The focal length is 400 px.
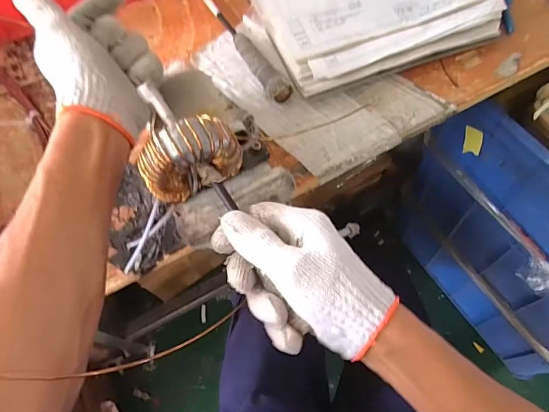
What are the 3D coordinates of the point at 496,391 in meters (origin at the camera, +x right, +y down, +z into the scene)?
(0.163, 0.135, 0.270)

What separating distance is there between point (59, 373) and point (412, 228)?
100.8 centimetres

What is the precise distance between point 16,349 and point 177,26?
517mm

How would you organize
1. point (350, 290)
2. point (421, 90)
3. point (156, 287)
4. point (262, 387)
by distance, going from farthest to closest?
point (156, 287)
point (421, 90)
point (262, 387)
point (350, 290)

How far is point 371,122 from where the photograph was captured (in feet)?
1.698

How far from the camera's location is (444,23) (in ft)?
1.792

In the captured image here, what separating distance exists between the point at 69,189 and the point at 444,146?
67.4 centimetres

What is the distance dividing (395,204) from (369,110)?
714mm

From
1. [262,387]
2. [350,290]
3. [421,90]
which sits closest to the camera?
[350,290]

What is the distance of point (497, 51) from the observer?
1.821 ft

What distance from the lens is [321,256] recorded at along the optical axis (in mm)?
278

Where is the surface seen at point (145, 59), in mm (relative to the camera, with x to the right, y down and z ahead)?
(-114, -130, 380)

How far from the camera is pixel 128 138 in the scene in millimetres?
357

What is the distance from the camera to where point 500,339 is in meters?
1.001

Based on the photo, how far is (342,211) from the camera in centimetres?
110.5

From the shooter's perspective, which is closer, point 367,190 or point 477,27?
point 477,27

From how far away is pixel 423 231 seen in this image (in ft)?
3.517

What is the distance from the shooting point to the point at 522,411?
0.262 meters

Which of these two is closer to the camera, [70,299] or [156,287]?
[70,299]

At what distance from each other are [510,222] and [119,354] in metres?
1.085

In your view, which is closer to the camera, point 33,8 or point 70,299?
point 70,299

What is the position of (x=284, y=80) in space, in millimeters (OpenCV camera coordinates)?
(15, -162, 529)

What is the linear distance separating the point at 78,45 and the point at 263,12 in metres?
0.317
